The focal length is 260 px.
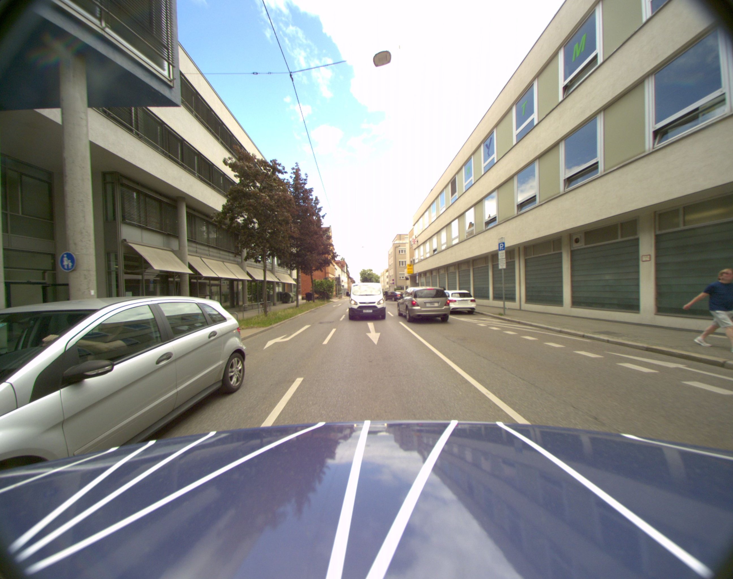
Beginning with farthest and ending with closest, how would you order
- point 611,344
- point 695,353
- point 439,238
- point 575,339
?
point 439,238, point 575,339, point 611,344, point 695,353

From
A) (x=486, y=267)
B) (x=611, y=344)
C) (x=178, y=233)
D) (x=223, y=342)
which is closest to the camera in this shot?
(x=223, y=342)

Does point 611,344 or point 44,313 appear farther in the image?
point 44,313

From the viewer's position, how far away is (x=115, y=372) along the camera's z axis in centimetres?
263

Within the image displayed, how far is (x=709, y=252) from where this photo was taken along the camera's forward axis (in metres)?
7.18

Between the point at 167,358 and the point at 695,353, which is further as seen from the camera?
the point at 695,353

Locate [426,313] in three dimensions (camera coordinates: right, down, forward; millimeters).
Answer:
(2456, 897, 10871)

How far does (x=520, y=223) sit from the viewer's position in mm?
14050

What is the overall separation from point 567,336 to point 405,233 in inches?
2050

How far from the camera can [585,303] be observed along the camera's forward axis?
444 inches

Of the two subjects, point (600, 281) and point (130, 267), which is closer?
point (600, 281)

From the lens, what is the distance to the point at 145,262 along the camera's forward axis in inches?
527

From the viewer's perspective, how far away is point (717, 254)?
704 cm

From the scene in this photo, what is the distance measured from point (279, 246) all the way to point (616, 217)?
1481cm

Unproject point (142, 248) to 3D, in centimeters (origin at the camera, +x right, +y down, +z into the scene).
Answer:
(-1065, -207, 1214)

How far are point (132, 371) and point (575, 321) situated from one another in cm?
1411

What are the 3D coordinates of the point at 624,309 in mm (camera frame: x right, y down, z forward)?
(9540, 631, 9559)

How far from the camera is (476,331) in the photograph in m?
9.92

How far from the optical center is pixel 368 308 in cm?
1302

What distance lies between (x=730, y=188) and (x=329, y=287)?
35.3 meters

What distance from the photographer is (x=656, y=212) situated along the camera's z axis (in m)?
8.11

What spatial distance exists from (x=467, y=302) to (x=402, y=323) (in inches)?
184

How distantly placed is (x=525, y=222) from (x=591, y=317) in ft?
18.4
